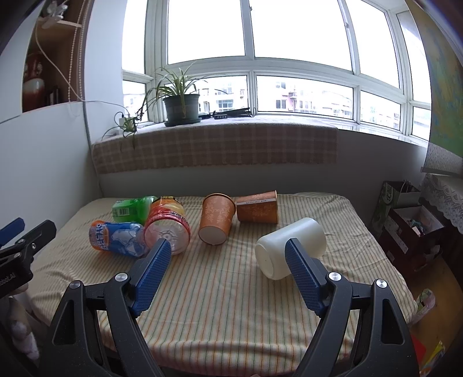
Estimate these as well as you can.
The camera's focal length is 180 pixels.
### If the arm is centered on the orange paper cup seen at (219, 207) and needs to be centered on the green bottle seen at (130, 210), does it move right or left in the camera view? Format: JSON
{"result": "left"}

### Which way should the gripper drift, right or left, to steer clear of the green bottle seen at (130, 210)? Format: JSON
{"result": "right"}

